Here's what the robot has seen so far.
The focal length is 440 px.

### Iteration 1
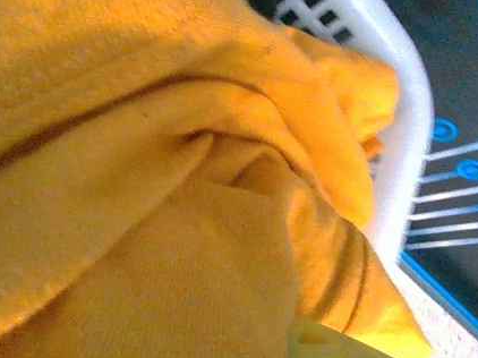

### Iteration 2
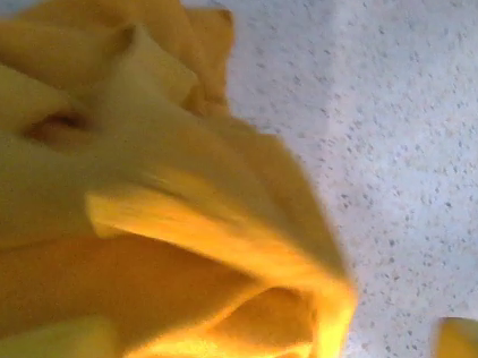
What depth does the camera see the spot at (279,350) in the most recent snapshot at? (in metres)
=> ~0.122m
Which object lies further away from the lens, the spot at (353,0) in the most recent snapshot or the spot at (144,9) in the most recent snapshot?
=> The spot at (353,0) in the most recent snapshot

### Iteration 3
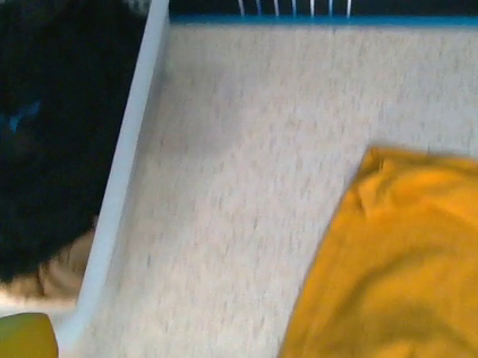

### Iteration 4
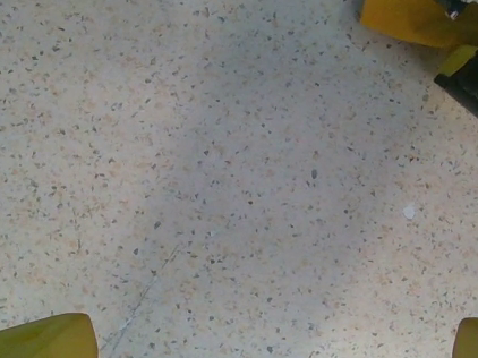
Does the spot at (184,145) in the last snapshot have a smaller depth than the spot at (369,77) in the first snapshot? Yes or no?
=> No
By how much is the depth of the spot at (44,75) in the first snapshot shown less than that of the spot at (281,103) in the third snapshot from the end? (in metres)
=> 0.147m
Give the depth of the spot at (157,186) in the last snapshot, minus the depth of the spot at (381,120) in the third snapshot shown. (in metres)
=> -0.134m
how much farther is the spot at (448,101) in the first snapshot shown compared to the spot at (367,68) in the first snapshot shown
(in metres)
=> ~0.037m
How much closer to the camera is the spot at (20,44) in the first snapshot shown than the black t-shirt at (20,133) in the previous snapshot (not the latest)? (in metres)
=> 0.265m
